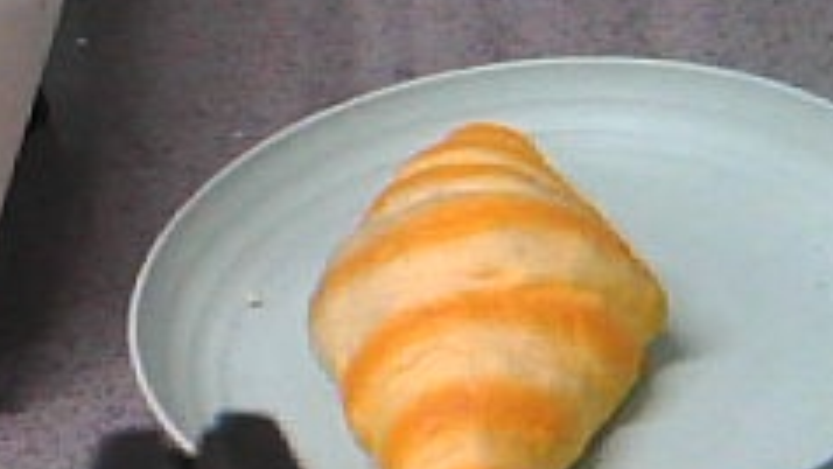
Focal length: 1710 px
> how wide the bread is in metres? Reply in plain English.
About 0.076 m, judging by the image.
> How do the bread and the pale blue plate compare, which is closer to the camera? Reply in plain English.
The bread is closer to the camera.
